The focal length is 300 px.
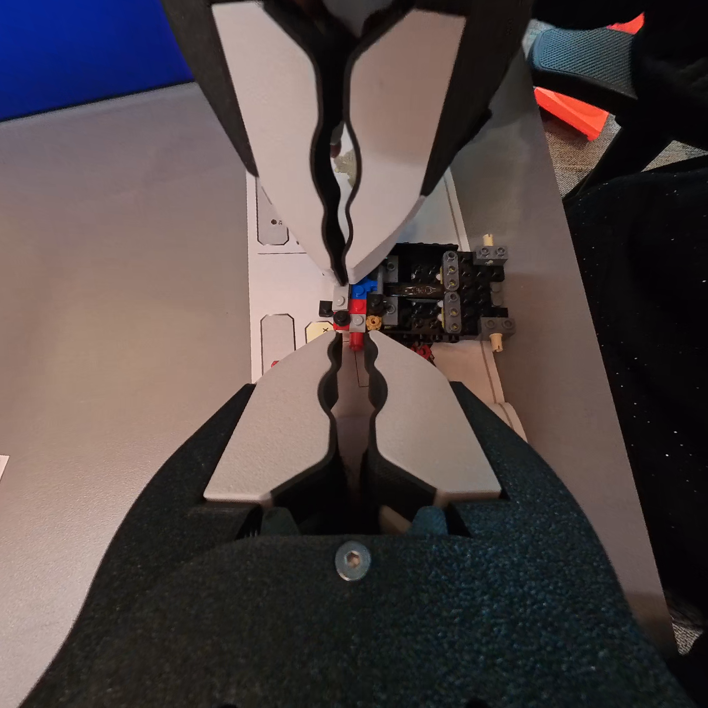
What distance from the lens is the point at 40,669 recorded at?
0.113m

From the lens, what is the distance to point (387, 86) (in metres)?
0.079

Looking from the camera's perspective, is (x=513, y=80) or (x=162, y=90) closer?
(x=162, y=90)

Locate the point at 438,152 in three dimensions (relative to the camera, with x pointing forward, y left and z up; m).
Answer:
(0.089, -0.025, 0.060)

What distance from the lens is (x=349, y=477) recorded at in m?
0.140

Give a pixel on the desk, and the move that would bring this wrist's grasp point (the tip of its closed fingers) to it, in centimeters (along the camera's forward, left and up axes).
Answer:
(115, 268), offset (1.3, 12.6, 3.7)

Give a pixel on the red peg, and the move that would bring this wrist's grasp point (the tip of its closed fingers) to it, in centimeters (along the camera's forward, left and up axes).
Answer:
(356, 341), offset (0.3, -0.1, -0.2)

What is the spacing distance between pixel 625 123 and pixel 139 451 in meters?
0.516

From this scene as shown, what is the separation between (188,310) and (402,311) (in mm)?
112

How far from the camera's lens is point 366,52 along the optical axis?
7.5cm

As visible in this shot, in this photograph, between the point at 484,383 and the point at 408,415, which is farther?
the point at 484,383

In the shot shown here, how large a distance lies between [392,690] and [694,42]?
0.443 meters

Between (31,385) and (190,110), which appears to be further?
(190,110)

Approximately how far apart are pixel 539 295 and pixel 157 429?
0.217 metres

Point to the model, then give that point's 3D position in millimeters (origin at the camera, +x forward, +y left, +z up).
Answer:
(417, 298), at (158, -34, 29)

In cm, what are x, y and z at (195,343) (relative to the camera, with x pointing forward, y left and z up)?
(15.1, 8.0, 0.6)

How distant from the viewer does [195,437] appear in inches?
3.05

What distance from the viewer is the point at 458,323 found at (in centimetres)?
14.9

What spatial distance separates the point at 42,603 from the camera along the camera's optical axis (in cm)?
11.8

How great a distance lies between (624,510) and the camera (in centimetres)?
14.8
